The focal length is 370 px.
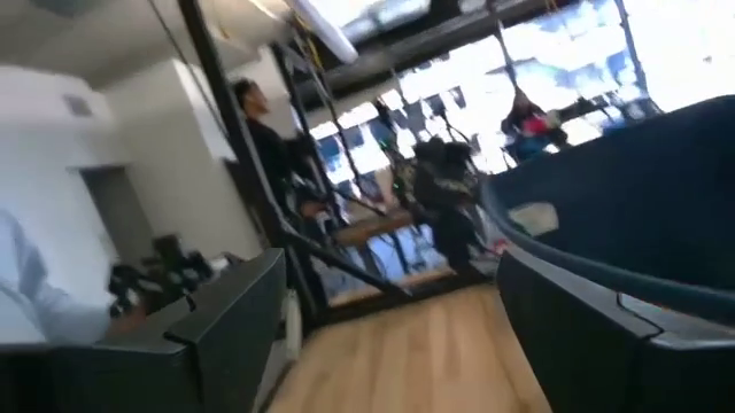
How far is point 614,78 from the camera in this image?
3.328 meters

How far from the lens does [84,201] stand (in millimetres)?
3307

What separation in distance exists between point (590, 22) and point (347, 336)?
12.512 feet

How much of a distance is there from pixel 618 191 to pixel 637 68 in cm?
375.3

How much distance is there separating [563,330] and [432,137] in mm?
641

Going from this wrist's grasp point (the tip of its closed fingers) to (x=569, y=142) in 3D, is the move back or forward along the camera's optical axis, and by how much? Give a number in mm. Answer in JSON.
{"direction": "forward", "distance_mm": 317}

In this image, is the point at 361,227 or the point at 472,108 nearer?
the point at 361,227

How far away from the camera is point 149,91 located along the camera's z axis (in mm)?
3599

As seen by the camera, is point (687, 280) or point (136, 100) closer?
point (687, 280)

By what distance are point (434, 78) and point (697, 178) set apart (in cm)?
342.0

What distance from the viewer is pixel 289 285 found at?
0.822 meters

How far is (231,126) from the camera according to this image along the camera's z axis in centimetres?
73.0

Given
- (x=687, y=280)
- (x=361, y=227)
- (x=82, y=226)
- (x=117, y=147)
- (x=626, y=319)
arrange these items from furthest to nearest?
1. (x=117, y=147)
2. (x=82, y=226)
3. (x=361, y=227)
4. (x=687, y=280)
5. (x=626, y=319)

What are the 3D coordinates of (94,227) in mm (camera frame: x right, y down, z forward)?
(-2443, 193, 3326)

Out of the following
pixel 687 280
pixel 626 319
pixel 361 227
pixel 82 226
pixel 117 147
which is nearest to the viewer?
pixel 626 319

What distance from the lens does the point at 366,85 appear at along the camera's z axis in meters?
3.729

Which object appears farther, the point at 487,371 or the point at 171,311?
the point at 487,371

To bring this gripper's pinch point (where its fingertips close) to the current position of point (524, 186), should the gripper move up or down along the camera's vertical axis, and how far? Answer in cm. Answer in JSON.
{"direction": "up", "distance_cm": 4.1}

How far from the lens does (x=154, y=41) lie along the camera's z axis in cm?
332.4

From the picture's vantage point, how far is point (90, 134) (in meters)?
3.563

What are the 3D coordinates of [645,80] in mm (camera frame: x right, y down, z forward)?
(2468, -1109, 3270)

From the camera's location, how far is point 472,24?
3508mm

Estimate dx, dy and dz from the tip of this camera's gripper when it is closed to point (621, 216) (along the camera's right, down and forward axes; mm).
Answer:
(275, -7, 306)

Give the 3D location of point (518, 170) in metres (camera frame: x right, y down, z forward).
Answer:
(0.176, -0.042, 0.432)

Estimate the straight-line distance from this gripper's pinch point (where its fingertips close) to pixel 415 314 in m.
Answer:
0.669

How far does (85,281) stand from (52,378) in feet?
12.646

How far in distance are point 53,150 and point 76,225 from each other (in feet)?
2.185
